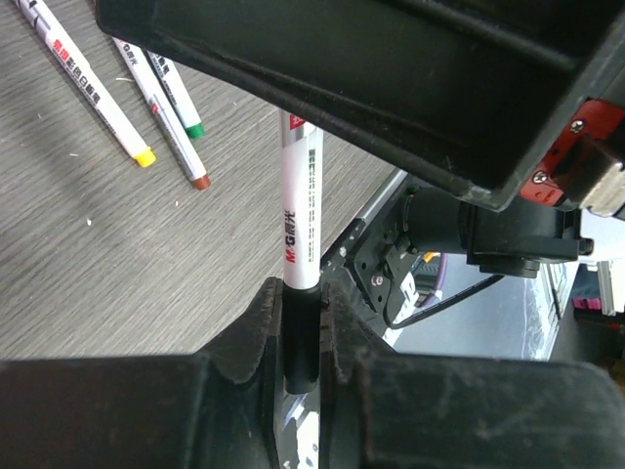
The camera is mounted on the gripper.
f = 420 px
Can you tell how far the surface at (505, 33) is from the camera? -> 64 millimetres
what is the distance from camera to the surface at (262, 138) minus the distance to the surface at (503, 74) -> 217 millimetres
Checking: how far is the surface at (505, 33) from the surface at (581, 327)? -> 4457 millimetres
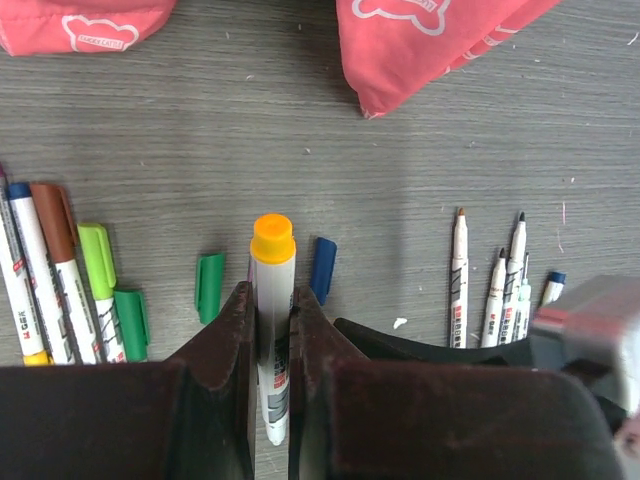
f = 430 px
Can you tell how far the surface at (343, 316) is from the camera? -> 282 millimetres
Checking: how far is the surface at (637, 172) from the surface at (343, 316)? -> 263 millimetres
